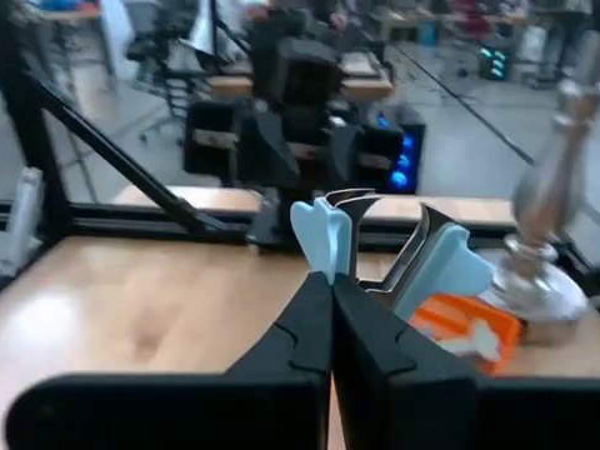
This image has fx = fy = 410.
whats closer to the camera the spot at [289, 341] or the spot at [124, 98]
the spot at [289, 341]

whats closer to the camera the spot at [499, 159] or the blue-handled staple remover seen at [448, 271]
the blue-handled staple remover seen at [448, 271]

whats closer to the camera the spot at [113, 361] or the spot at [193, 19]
the spot at [113, 361]

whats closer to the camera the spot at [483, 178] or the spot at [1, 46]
the spot at [1, 46]

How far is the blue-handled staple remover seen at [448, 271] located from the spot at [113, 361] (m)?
around 0.37 meters

